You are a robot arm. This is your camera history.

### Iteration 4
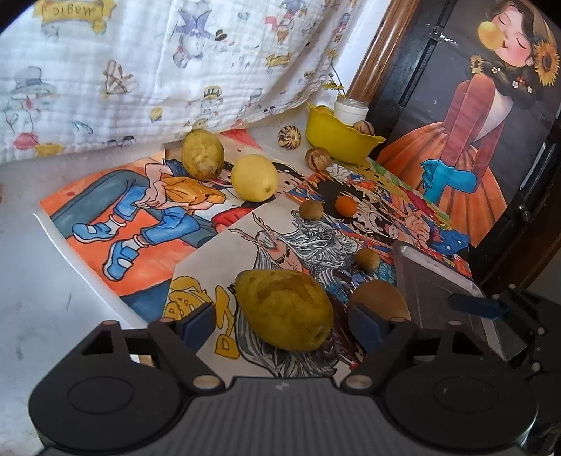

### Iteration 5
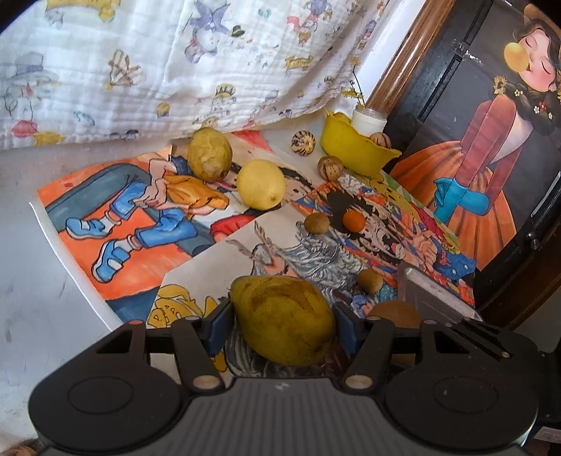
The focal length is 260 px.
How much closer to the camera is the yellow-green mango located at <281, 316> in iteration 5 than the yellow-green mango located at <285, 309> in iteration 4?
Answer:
0.8 in
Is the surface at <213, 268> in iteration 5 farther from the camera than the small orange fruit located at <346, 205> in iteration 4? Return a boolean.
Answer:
False
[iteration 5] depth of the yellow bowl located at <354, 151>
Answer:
20.9 in
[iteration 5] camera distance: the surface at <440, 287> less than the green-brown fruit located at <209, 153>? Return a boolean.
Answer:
False
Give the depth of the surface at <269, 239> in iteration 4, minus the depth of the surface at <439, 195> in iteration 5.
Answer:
-23.2 in
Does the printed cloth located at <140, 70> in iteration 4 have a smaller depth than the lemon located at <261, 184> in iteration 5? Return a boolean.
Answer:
True
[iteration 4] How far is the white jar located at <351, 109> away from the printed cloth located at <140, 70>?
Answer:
19.0 in
